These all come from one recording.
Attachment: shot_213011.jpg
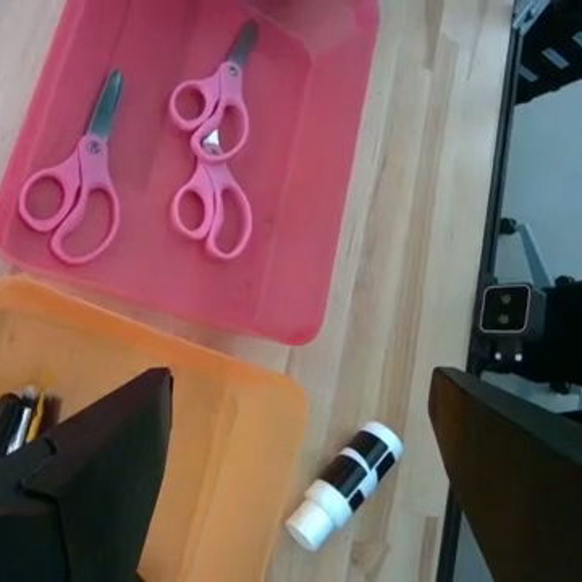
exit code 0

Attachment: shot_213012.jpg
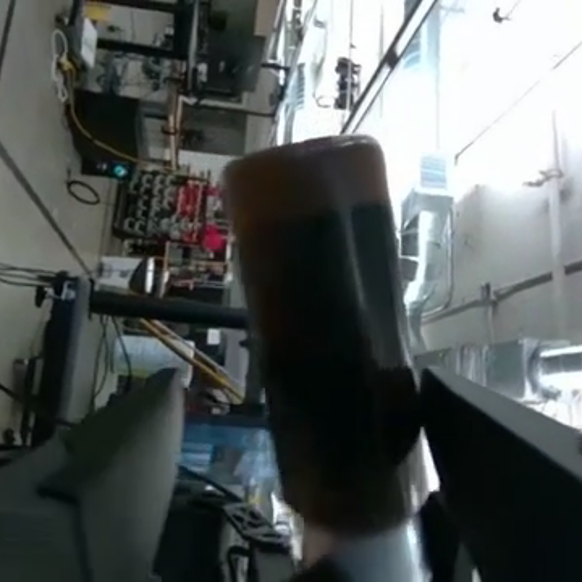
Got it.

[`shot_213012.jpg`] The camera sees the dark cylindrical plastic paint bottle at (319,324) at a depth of 9 cm.
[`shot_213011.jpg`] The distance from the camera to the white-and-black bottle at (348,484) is 36 cm.
